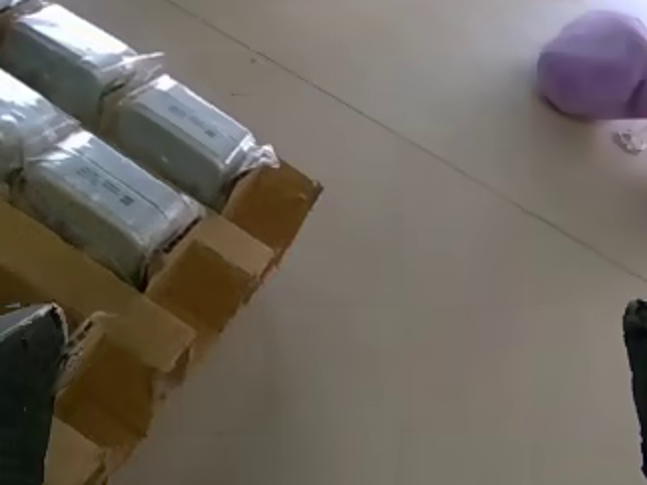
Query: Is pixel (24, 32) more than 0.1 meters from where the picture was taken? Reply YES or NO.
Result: YES
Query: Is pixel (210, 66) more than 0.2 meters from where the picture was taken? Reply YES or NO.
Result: YES
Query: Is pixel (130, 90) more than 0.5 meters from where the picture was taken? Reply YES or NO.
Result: NO
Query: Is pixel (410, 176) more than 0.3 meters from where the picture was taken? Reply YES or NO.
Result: YES
